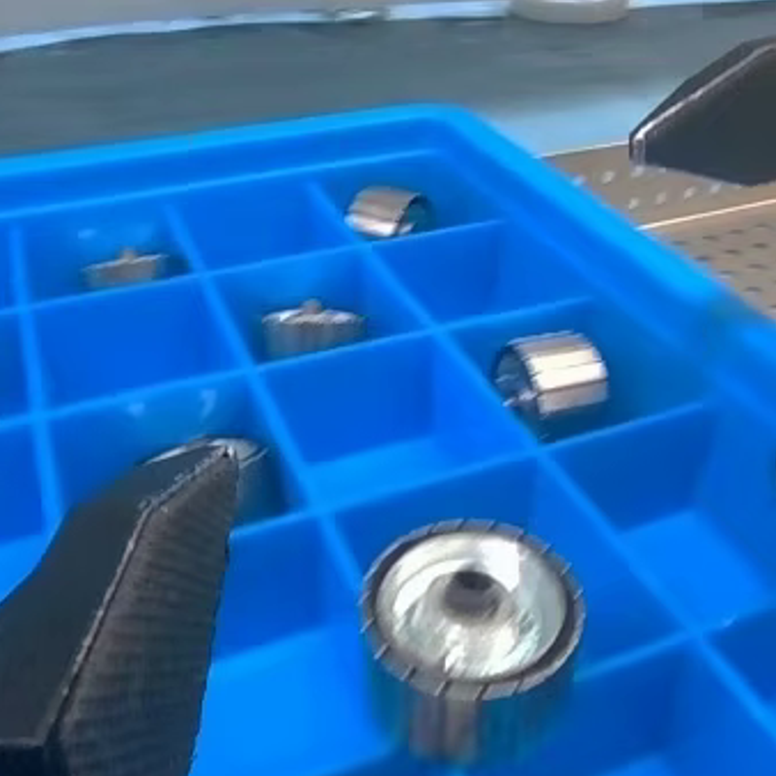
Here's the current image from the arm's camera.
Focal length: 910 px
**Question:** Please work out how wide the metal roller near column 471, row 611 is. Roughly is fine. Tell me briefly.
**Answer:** Probably around 3 centimeters.

